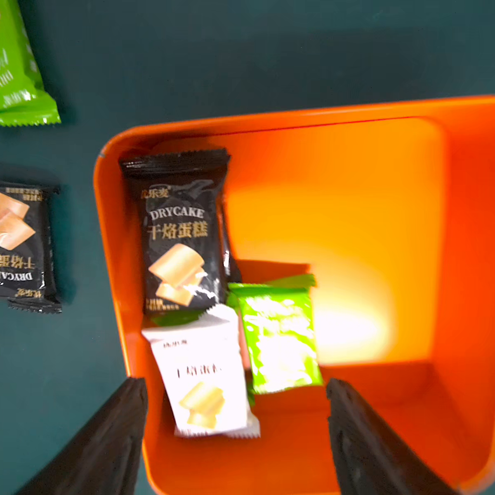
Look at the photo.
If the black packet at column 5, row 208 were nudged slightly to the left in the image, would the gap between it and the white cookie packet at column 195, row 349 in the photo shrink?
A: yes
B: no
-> B
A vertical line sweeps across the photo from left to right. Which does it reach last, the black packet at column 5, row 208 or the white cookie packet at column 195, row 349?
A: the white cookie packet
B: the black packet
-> A
